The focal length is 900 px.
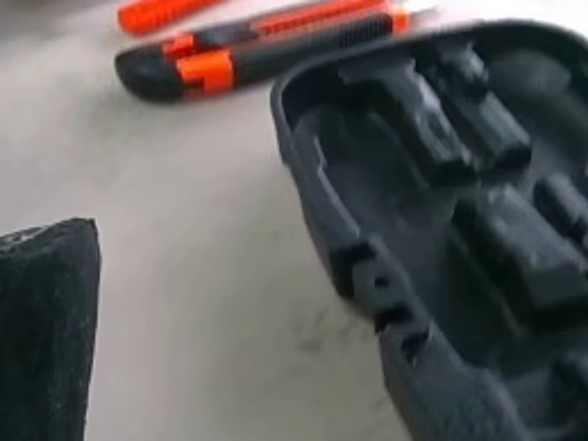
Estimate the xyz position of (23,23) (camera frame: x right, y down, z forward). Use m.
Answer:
(-0.133, -0.097, 0.437)

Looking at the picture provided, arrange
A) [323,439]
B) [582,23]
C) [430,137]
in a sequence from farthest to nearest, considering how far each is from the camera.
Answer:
[582,23], [430,137], [323,439]

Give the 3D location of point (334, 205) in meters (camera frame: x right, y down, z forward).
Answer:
(0.014, -0.005, 0.296)

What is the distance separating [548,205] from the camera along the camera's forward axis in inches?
11.70

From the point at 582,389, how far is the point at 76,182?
0.201 metres

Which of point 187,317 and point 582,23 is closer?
point 187,317

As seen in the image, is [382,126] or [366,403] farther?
[382,126]

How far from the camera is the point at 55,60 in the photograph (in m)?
0.411

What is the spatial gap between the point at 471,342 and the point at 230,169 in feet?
0.408

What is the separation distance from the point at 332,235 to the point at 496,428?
0.270 ft

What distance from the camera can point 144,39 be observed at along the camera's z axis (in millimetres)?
416

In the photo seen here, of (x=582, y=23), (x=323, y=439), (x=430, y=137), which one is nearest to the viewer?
(x=323, y=439)

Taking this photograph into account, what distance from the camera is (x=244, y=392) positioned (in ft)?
0.897

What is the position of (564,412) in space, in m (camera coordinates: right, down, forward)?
(0.073, 0.052, 0.242)

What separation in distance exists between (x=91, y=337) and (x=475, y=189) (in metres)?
0.231

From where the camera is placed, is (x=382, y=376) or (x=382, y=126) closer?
(x=382, y=376)

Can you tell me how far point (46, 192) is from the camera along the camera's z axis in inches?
13.56

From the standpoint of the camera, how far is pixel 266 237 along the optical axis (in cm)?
31.9

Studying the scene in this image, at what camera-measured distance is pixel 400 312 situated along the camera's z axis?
10.43 inches

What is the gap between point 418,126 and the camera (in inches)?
12.84

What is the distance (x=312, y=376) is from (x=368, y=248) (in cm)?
4.3

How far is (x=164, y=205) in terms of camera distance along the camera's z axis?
335 millimetres

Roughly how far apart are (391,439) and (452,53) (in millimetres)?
164
